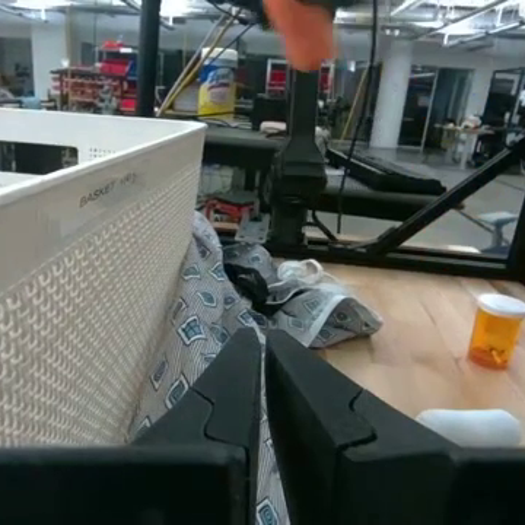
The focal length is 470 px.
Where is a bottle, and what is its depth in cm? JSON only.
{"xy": [498, 328], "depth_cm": 47.2}
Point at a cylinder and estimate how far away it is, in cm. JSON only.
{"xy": [473, 428], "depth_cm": 34.5}
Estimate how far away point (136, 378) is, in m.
0.243
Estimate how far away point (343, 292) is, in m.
0.494
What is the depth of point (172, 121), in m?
0.358
